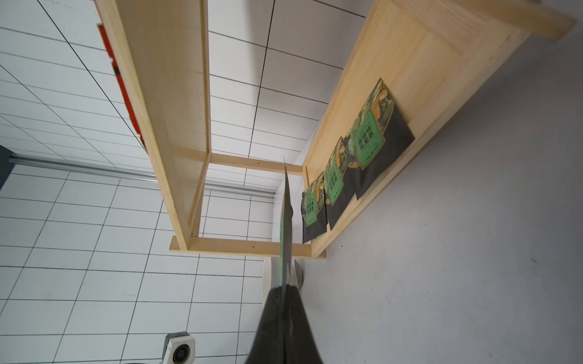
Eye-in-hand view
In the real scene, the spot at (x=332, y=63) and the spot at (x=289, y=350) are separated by 38.5 cm, point to point.
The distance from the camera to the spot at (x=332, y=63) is 35.2 cm.
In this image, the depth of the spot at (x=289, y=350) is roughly 6.1 cm.
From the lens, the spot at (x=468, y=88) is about 12.1 cm away.
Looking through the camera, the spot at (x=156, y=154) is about 14.8 cm away.
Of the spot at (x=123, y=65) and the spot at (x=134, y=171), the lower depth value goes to the spot at (x=123, y=65).
